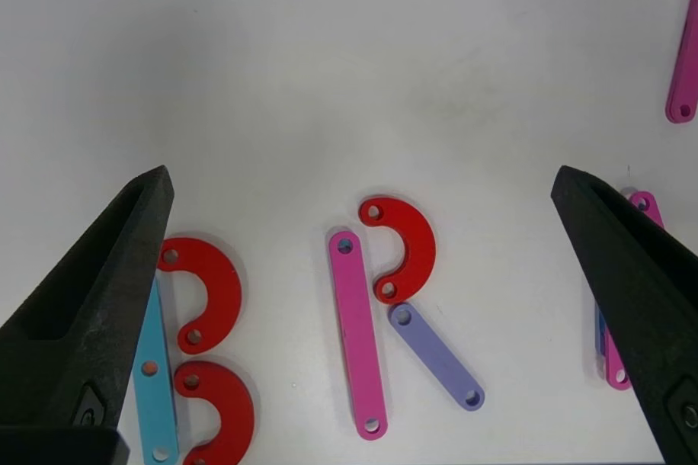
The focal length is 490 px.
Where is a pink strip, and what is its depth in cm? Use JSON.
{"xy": [351, 286], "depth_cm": 30.6}
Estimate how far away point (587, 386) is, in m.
0.335
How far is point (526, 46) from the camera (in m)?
0.341
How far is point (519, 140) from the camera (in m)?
0.337
